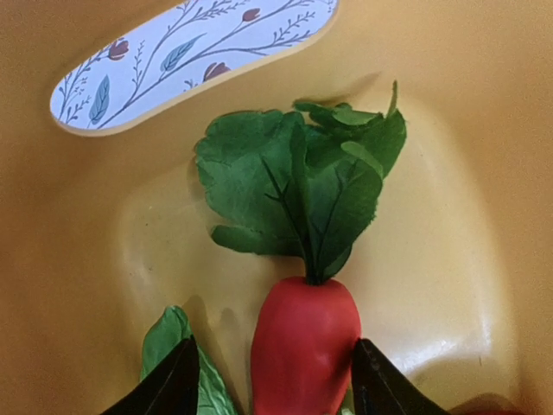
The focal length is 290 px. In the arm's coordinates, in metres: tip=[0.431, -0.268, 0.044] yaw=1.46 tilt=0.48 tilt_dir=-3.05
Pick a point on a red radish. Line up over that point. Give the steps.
Red radish: pixel (308, 332)
Where the gripper would land: (275, 353)
Gap right in the image ≈ 0.012 m
Gap up in the image ≈ 0.010 m
Image right, in the arm's axes = (cos(yaw), sin(yaw)) = (cos(1.46), sin(1.46)) = (0.111, 0.994)
Image up, in the arm's axes = (-sin(yaw), cos(yaw)) = (-0.994, 0.111)
Move = gap right × image right + gap up × image up = 0.012 × (0.111, 0.994) + 0.010 × (-0.994, 0.111) = (-0.009, 0.013) m
Goal = tip + move = (0.431, -0.268) + (-0.009, 0.013) = (0.422, -0.255) m
Length of the move = √((-0.009)² + 0.013²) = 0.016 m
Lined up before moving (within 0.02 m)? 0.016 < 0.02, so yes
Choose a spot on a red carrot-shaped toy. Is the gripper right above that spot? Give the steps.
Red carrot-shaped toy: pixel (295, 185)
Where the gripper would land: (275, 353)
Gap right in the image ≈ 0.007 m
Gap up in the image ≈ 0.057 m
Image right, in the arm's axes = (cos(yaw), sin(yaw)) = (cos(1.46), sin(1.46)) = (0.111, 0.994)
Image up, in the arm's axes = (-sin(yaw), cos(yaw)) = (-0.994, 0.111)
Move = gap right × image right + gap up × image up = 0.007 × (0.111, 0.994) + 0.057 × (-0.994, 0.111) = (-0.056, 0.013) m
Goal = tip + move = (0.431, -0.268) + (-0.056, 0.013) = (0.375, -0.255) m
Length of the move = √((-0.056)² + 0.013²) = 0.057 m
Lined up (within 0.02 m)? 0.057 ≥ 0.02, so no
